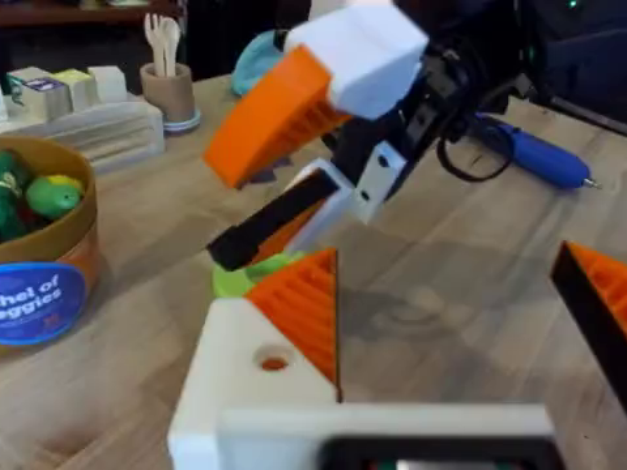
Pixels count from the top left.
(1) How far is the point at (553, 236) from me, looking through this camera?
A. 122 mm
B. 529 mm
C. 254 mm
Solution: B
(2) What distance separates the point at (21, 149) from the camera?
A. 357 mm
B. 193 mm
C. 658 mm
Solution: A
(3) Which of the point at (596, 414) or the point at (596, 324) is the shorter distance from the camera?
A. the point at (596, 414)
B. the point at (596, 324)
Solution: B
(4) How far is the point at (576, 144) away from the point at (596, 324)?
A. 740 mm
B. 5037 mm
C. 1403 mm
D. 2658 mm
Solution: A
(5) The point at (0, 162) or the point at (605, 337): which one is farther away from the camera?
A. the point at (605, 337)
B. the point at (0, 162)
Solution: B
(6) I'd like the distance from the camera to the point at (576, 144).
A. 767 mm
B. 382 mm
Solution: A
